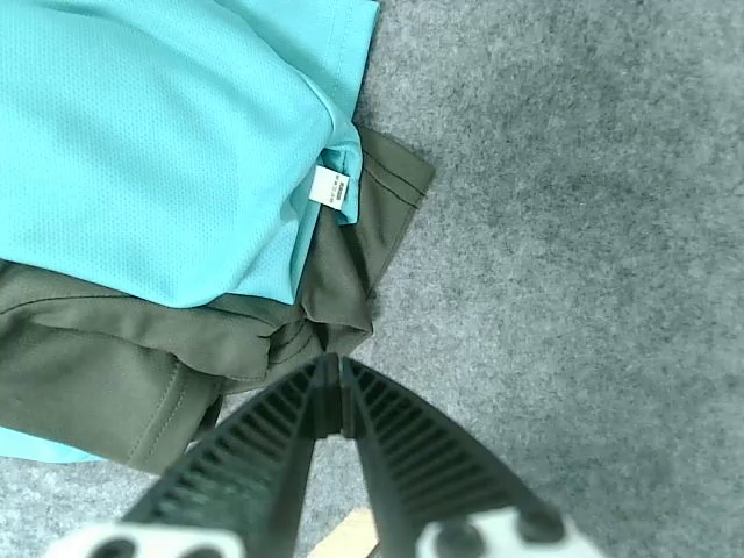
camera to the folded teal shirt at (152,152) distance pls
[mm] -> 169
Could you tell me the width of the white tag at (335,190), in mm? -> 13
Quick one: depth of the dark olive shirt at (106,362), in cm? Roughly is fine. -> 19
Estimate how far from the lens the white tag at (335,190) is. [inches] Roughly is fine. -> 8
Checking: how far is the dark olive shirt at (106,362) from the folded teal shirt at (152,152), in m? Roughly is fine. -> 0.08
